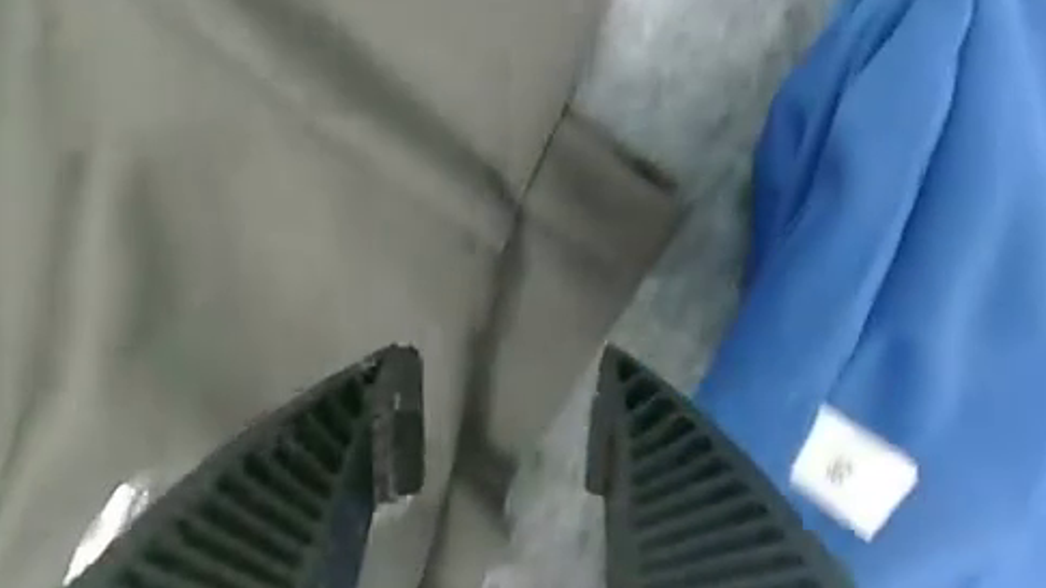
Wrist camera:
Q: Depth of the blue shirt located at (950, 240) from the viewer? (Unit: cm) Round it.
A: 15 cm
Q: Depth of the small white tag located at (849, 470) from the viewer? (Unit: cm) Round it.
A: 16 cm
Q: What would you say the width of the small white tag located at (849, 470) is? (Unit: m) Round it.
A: 0.02 m
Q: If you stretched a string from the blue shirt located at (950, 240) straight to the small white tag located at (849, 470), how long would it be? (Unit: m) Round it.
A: 0.04 m
